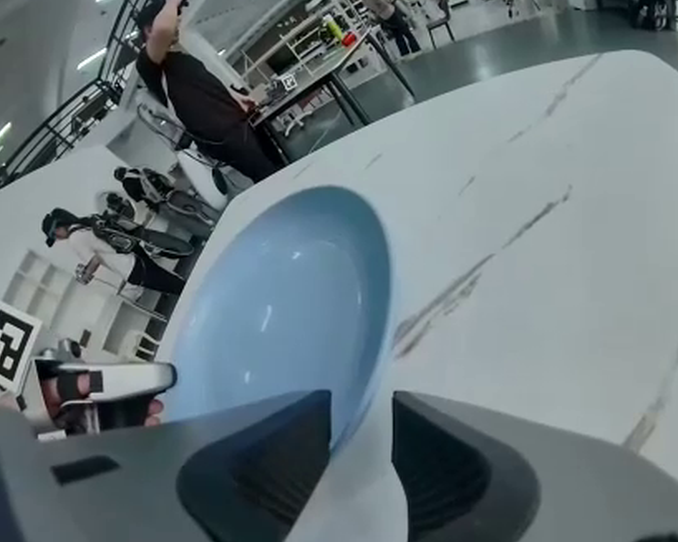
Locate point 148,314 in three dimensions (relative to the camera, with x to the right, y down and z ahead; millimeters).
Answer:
(-2413, 529, 2781)

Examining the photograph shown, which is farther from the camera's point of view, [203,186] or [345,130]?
[345,130]

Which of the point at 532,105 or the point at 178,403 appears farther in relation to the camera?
the point at 178,403

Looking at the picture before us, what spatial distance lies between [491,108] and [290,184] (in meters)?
0.269

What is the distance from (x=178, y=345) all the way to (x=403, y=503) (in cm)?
24.7

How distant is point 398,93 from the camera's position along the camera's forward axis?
2.249 meters

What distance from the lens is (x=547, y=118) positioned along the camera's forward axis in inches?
5.47

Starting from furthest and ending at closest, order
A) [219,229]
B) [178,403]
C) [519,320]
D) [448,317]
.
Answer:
[219,229] > [178,403] > [448,317] > [519,320]

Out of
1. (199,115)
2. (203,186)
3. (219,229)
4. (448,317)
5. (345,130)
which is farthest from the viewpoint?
(345,130)

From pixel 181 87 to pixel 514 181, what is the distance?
1550mm

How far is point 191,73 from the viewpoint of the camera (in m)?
1.023

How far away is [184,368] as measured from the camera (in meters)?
0.221

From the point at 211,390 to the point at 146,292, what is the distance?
3926 millimetres

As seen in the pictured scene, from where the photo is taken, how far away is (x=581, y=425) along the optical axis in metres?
0.063

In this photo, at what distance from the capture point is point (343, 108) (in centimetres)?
217.8

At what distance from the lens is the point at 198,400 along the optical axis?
0.666ft

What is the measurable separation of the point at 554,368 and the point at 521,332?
0.022m

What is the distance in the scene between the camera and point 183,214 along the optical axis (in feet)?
9.663

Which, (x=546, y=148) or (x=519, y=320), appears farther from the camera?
(x=546, y=148)

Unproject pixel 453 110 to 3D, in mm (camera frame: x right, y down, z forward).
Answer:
(113, -165, 214)

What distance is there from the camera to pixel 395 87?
7.909 feet

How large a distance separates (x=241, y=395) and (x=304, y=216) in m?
0.168

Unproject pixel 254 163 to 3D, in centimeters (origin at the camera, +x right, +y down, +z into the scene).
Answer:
(-49.8, -62.3, 137.7)
